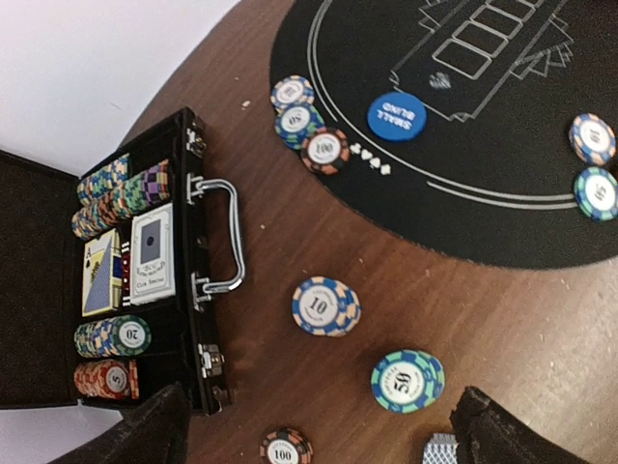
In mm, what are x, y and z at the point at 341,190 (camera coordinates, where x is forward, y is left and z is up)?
(255, -19, 40)

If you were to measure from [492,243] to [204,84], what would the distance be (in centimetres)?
36.1

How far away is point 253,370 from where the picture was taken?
9.81 inches

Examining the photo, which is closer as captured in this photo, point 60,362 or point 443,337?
point 443,337

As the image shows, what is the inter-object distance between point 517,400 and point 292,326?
0.582 feet

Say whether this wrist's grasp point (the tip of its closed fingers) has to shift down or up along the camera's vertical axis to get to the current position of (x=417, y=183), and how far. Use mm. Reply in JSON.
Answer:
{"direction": "up", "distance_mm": 97}

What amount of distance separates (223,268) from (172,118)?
0.174 meters

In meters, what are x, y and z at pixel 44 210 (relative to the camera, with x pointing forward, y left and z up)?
(0.307, 0.341, 0.039)

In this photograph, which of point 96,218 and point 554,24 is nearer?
point 554,24

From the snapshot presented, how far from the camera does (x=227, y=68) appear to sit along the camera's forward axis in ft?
1.141

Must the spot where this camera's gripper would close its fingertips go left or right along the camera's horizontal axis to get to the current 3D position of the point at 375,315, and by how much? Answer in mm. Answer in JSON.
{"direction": "right", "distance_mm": 40}

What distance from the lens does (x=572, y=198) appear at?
0.189 metres

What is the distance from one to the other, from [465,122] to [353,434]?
256 millimetres

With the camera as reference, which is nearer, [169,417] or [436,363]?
[169,417]

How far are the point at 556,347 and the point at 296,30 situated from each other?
0.395 metres

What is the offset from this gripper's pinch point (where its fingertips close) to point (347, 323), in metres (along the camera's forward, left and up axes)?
(0.125, -0.019, -0.003)

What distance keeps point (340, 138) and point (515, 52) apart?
0.616 feet

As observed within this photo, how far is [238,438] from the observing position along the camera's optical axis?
0.240 m

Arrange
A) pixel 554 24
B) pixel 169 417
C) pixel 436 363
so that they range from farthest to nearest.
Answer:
1. pixel 554 24
2. pixel 436 363
3. pixel 169 417

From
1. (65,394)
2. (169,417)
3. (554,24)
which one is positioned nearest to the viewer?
(169,417)

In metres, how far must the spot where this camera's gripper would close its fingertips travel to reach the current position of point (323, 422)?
0.152

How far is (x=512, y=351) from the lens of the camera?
18.7 centimetres

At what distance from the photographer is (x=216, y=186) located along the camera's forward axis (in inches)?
11.15

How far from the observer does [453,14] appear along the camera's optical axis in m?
0.257

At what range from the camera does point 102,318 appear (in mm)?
297

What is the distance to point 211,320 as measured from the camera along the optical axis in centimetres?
26.2

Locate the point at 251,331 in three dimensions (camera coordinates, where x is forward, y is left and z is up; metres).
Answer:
(0.257, 0.054, -0.074)
